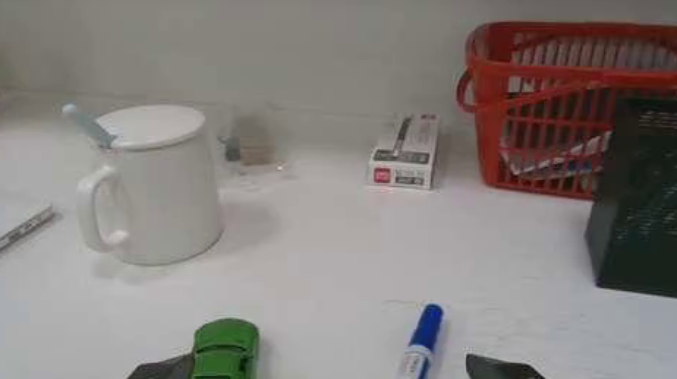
From the lens, the small box at pixel 403,157 is about 0.523 metres away.
The real-world width of the white mug at pixel 156,170 is close to 0.099 metres.
The camera depth at the red basket at pixel 550,82 is 0.437 metres.
Going straight from the red basket at pixel 550,82 to the white mug at pixel 156,170 covers 0.302 metres.
From the lens, the white mug at pixel 156,170 is about 0.389 metres away.
